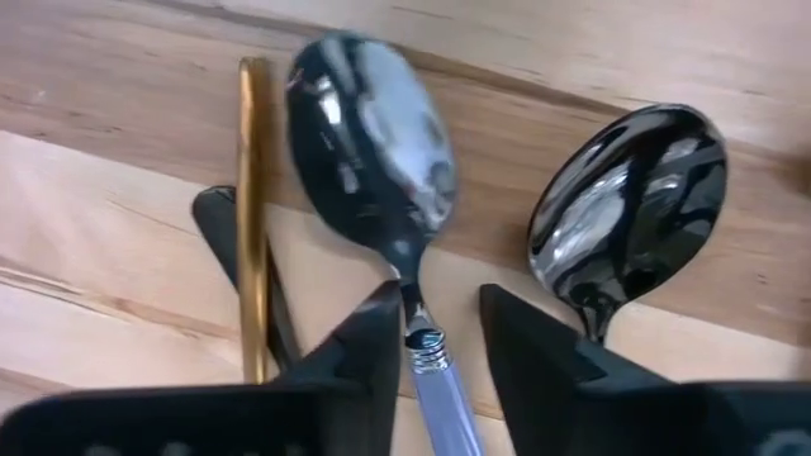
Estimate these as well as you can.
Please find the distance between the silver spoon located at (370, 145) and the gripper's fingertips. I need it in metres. approximately 0.049 m
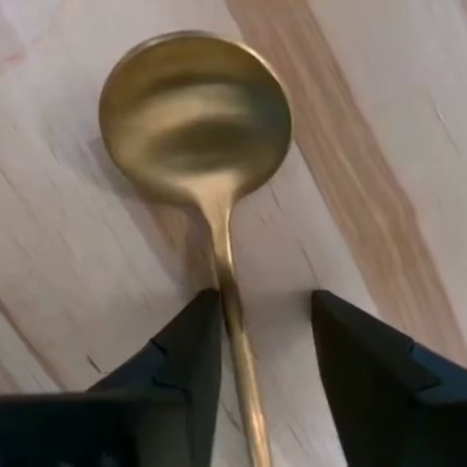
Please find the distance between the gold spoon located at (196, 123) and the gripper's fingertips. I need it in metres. approximately 0.052 m
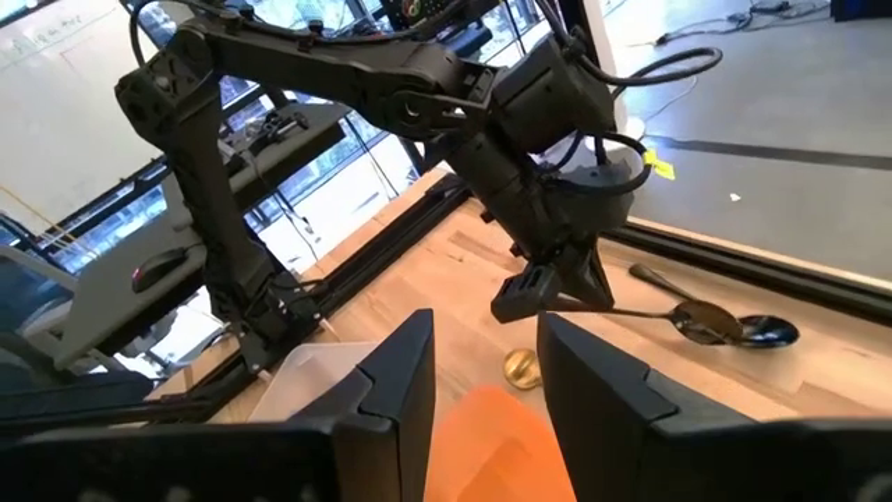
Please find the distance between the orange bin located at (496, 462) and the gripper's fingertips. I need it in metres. approximately 0.325 m
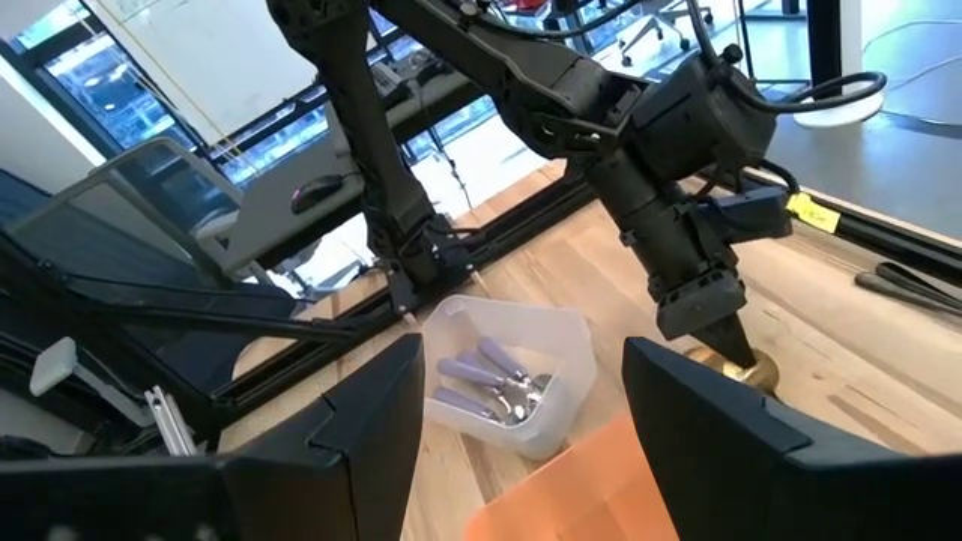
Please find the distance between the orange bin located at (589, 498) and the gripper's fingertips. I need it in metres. approximately 0.311 m
